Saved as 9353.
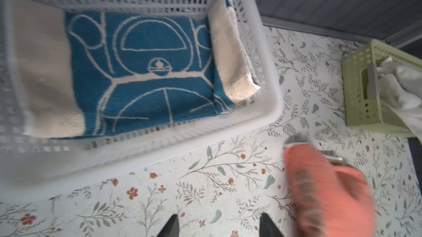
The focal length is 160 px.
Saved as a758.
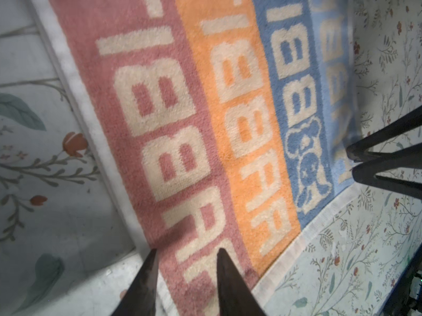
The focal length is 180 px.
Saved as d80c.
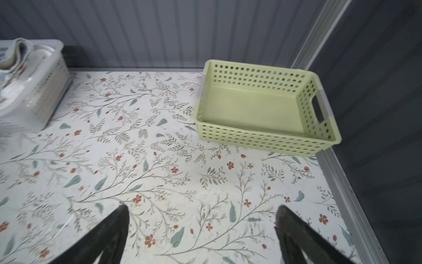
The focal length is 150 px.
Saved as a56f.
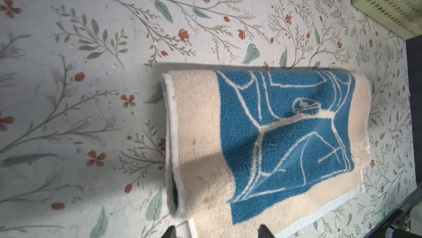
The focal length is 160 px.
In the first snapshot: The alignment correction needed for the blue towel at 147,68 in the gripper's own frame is 4.5 inches left and 2.1 inches up.
